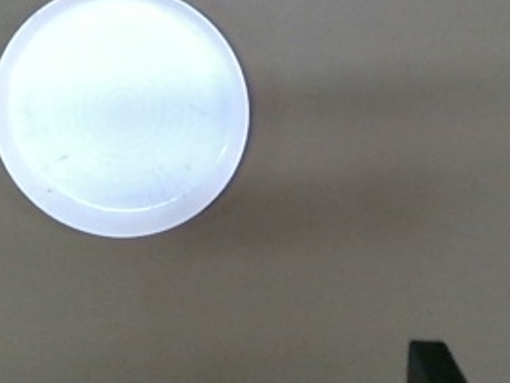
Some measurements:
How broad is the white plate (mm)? about 184 millimetres
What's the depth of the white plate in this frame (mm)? about 541 millimetres
